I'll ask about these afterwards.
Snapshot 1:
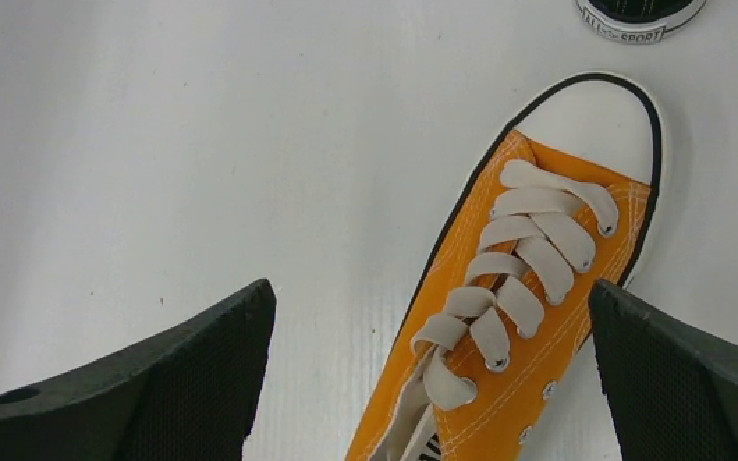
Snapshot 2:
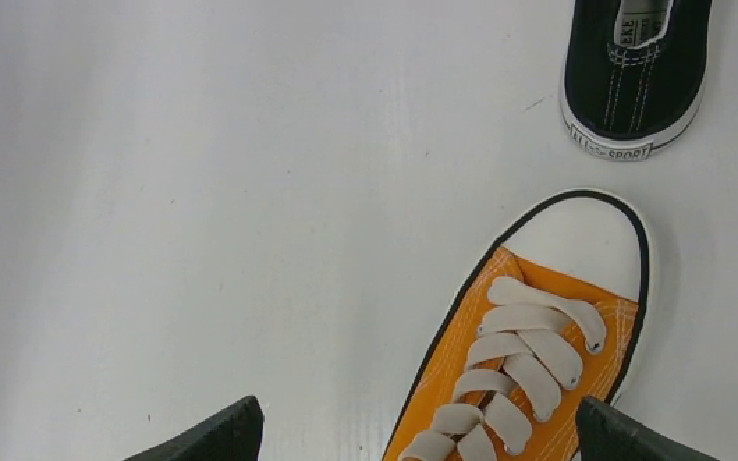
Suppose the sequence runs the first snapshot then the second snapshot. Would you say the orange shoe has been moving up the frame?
no

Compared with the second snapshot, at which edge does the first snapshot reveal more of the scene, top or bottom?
bottom

